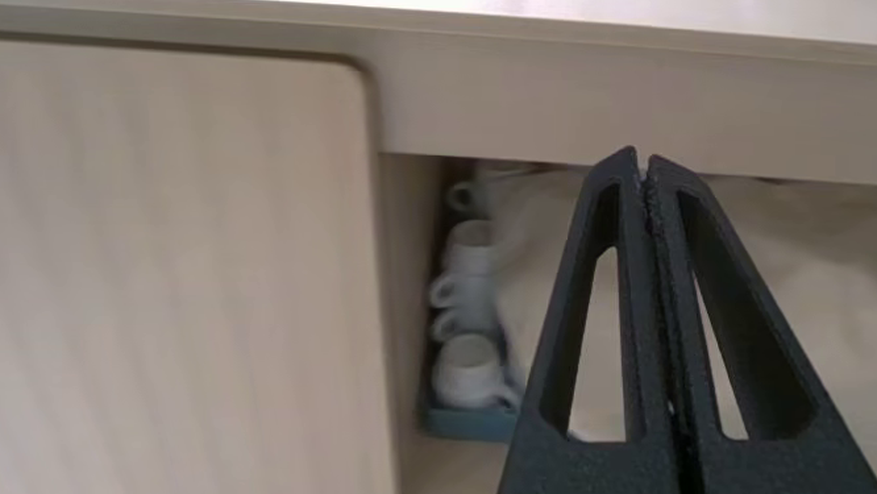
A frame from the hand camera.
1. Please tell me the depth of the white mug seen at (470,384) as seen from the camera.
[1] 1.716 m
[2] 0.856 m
2
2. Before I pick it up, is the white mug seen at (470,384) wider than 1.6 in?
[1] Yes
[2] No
1
